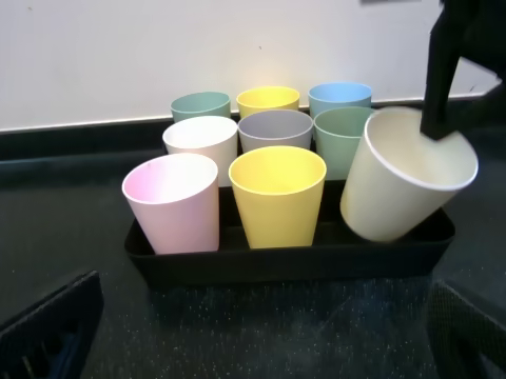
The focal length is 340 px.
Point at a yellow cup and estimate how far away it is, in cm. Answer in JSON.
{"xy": [277, 198], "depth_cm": 24.6}
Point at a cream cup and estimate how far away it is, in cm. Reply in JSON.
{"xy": [406, 179], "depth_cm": 21.9}
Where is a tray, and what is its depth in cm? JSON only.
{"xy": [285, 259], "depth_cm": 26.7}
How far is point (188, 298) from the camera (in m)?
0.282
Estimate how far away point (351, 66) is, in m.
0.443
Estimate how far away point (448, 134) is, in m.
0.230
